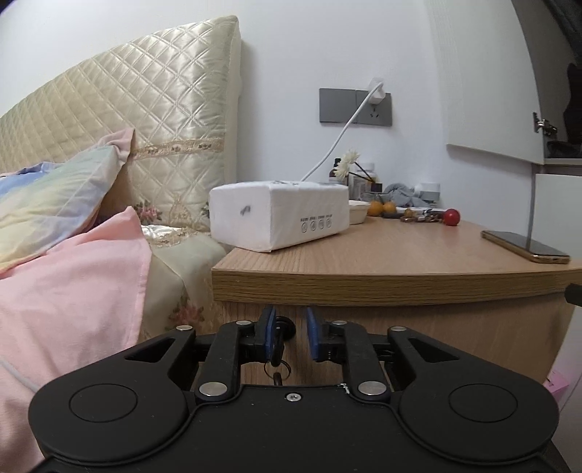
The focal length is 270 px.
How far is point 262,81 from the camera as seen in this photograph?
1.859ft

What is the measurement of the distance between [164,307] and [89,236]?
14.4 cm

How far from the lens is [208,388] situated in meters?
0.059

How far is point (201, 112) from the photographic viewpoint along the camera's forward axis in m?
0.474

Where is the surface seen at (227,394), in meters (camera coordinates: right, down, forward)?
(-0.017, 0.037, 0.057)

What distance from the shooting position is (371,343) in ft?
0.301

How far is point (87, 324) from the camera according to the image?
16.4cm

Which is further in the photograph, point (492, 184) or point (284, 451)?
point (492, 184)

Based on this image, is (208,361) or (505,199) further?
(505,199)

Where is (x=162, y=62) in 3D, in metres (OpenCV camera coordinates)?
(-0.297, -0.402, 0.448)

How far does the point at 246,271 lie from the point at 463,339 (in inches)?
7.71

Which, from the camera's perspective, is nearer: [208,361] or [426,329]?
[208,361]

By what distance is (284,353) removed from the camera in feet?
0.691

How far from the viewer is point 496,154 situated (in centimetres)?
56.0

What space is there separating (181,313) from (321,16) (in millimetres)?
729

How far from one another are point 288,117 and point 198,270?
416 millimetres

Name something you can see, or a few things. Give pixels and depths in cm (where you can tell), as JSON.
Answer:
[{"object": "black key", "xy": [282, 328]}, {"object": "quilted headboard", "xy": [146, 109], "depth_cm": 46.2}, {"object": "pink cover", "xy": [73, 291], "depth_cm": 17.9}, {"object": "white tissue pack", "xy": [280, 217], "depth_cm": 22.6}]

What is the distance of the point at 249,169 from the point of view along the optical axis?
24.32 inches
